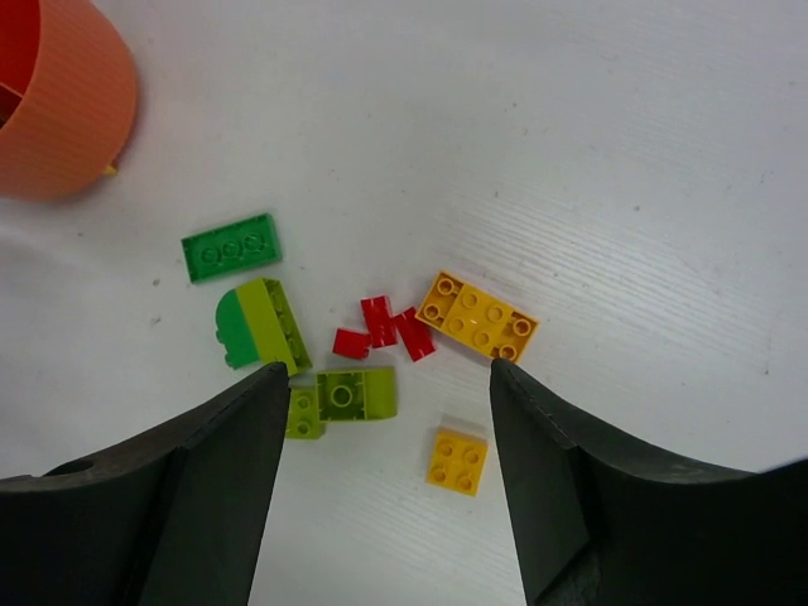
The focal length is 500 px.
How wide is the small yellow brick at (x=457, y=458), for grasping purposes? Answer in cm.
3.2cm or so.
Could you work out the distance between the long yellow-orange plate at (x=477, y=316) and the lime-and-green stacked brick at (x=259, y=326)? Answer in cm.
13.3cm or so.
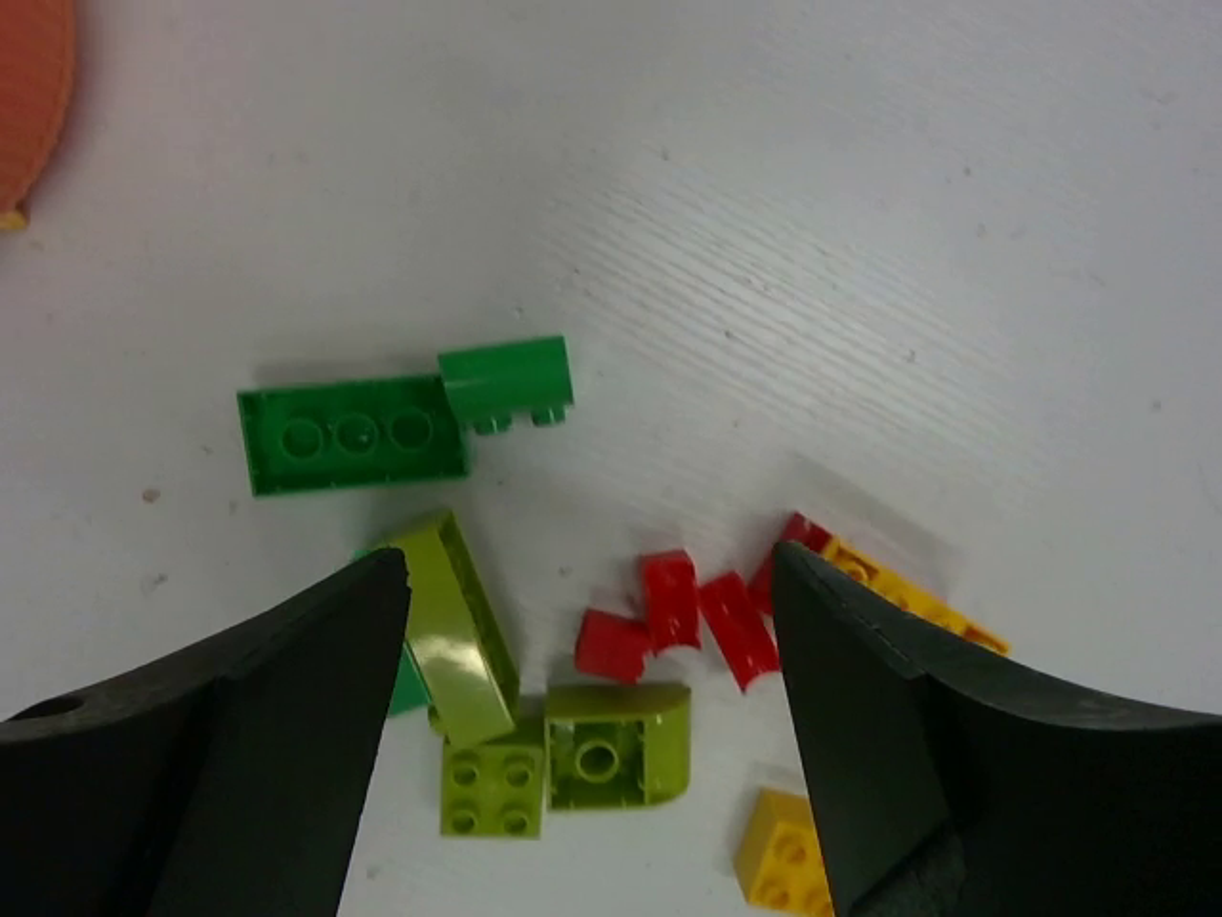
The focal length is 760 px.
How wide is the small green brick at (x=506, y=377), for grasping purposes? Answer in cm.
2.0cm or so.
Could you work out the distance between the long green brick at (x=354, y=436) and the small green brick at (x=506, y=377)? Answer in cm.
6.3cm or so.
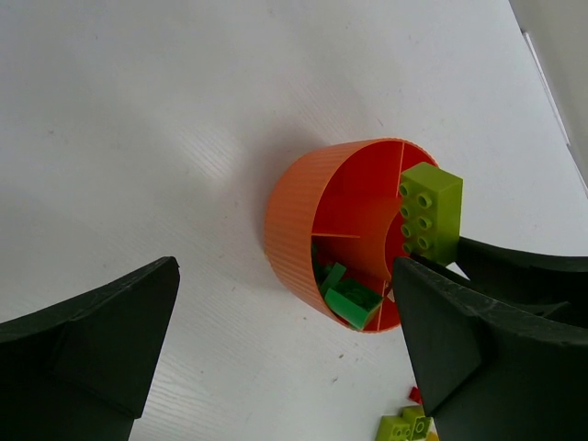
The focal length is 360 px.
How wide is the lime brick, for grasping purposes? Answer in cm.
3.5cm or so.
